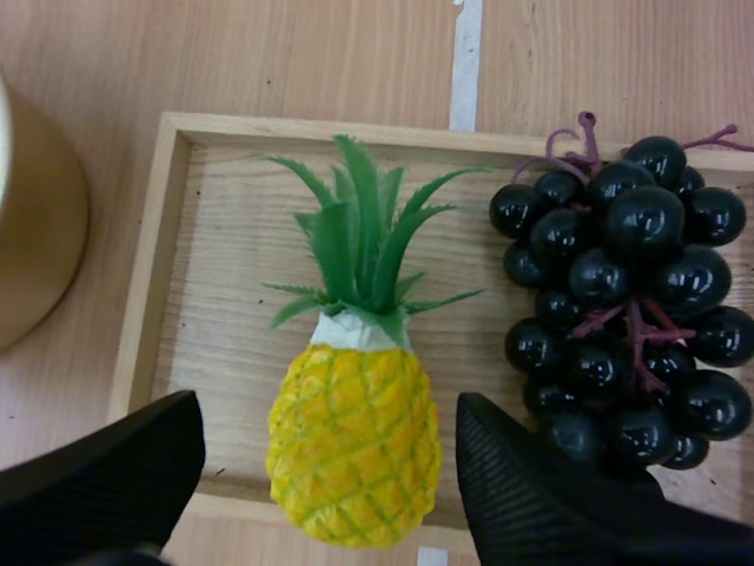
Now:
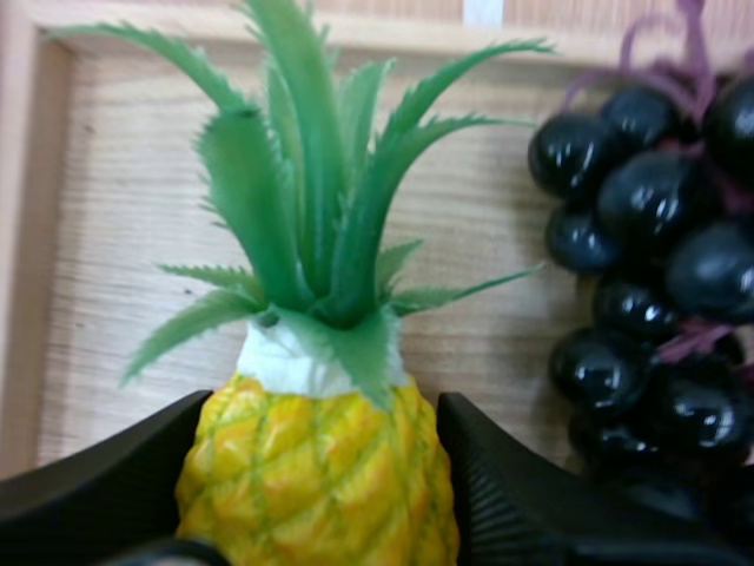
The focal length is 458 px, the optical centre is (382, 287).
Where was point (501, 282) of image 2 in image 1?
[476, 295]
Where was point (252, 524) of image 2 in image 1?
[325, 416]
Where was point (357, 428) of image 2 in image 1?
[384, 368]
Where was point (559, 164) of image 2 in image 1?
[507, 217]
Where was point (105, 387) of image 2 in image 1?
[199, 368]
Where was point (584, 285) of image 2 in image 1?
[530, 295]
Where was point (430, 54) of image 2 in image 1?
[427, 148]
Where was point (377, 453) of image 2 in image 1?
[396, 379]
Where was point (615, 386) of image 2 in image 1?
[544, 351]
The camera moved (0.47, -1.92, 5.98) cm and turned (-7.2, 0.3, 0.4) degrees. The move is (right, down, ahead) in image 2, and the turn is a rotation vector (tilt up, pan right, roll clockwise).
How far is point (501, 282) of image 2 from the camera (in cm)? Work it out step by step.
Same point in image 1: (476, 295)
Lens distortion: small
Without the rotation = (476, 295) rotated by (7.2, -0.3, -0.4) degrees = (474, 237)
Disparity in y = 237 - 282 = -45 px
Pixels from centre = 237 - 287 = -50 px
Depth = (focal length × move down - pixels from centre × move ahead) / disparity = (458 × (-1.92) - (-50) × 5.98) / (-45) = (-879.36 - (-299)) / (-45) = -580.36 / (-45) = 12.9 cm
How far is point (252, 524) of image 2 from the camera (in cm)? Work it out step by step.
Same point in image 1: (325, 416)
Lens distortion: small
Without the rotation = (325, 416) rotated by (7.2, -0.3, -0.4) degrees = (325, 356)
Disparity in y = 356 - 524 = -168 px
Pixels from centre = 356 - 287 = 69 px
Depth = (focal length × move down - pixels from centre × move ahead) / disparity = (458 × (-1.92) - 69 × 5.98) / (-168) = (-879.36 - 412.62) / (-168) = -1291.98 / (-168) = 7.7 cm
